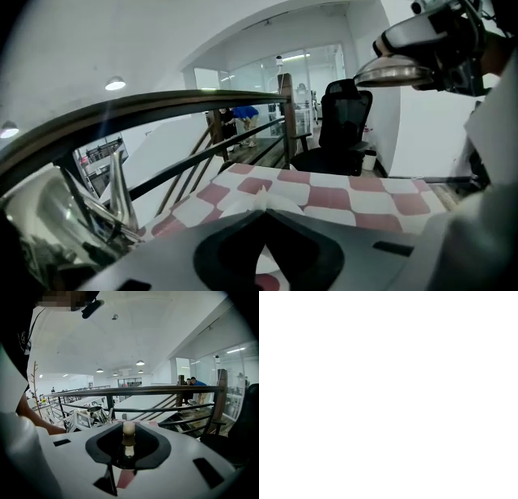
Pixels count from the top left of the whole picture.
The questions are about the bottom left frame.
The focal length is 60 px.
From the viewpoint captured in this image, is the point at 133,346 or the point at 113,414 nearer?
the point at 113,414

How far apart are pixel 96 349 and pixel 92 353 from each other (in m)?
0.461

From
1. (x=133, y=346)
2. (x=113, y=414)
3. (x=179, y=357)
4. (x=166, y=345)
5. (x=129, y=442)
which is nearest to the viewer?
(x=129, y=442)

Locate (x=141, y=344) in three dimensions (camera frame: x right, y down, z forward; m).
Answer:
(0.676, -2.847, 2.944)

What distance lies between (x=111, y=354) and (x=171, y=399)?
4605mm

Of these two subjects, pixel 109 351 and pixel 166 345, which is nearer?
pixel 166 345

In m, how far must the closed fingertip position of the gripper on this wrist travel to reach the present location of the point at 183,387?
0.635

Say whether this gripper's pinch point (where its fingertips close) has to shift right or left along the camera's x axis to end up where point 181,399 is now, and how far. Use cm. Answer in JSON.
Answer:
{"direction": "right", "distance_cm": 180.9}

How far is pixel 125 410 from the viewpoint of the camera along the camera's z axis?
62.3 centimetres

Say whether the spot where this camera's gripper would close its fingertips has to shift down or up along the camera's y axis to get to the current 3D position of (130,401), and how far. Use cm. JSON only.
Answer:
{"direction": "down", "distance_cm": 21.6}

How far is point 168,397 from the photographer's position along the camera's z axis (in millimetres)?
1888

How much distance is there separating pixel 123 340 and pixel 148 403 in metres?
3.442

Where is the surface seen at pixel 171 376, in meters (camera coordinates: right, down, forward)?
(2.043, -0.827, 2.610)

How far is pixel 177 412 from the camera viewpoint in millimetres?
1827

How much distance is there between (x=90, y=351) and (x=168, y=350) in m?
4.319

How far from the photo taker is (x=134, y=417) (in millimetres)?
2210

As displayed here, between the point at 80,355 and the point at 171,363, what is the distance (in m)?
5.412

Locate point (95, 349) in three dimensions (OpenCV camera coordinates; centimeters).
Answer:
(-211.8, -276.4, 302.3)

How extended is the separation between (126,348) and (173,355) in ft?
9.178

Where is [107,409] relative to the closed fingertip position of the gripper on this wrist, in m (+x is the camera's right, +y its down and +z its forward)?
(-0.245, 0.121, 0.563)

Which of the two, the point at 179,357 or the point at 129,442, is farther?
the point at 179,357

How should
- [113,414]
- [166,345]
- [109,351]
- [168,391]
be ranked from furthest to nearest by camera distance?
[109,351]
[166,345]
[113,414]
[168,391]

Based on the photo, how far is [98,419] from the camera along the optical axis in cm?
32.0

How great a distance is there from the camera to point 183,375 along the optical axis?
156.5cm

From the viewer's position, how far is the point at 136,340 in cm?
263.2

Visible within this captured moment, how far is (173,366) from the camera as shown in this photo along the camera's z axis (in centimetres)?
249.4

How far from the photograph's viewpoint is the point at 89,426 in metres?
0.184
